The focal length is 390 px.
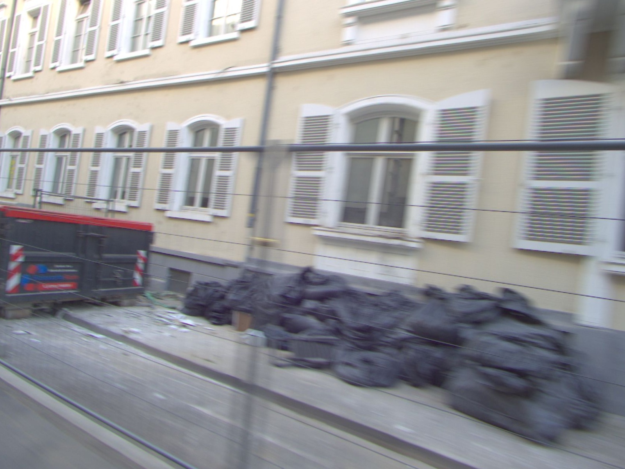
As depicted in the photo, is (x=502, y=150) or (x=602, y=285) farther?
(x=602, y=285)

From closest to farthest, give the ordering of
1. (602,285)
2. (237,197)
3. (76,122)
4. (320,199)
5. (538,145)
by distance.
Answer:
(538,145), (602,285), (320,199), (237,197), (76,122)

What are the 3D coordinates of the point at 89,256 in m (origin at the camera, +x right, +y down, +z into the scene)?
(-3.59, 0.34, 6.03)

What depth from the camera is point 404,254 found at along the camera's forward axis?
625 cm

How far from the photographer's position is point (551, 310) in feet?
17.4

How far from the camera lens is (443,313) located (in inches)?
204

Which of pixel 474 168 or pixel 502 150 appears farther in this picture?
pixel 474 168

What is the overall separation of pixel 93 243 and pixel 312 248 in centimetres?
367

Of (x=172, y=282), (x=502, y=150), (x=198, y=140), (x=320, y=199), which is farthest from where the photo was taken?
(x=198, y=140)

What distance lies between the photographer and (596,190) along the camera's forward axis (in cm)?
512

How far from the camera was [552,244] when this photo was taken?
5309mm

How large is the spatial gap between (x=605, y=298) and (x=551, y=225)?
106 centimetres

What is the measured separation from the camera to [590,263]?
5120 mm

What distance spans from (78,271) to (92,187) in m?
5.12

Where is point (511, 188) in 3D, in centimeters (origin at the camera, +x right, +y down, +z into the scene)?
(283, -63, 566)

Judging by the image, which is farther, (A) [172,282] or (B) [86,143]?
(B) [86,143]

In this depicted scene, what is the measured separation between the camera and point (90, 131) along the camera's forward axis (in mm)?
10588

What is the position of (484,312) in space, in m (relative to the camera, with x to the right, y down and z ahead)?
(2.18, 0.96, 4.99)

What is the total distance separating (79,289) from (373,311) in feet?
15.4

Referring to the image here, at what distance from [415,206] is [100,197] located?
27.3 feet

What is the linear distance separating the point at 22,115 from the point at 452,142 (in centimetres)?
1542

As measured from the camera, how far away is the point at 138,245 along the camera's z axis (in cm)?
701

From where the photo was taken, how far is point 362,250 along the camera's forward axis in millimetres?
6576
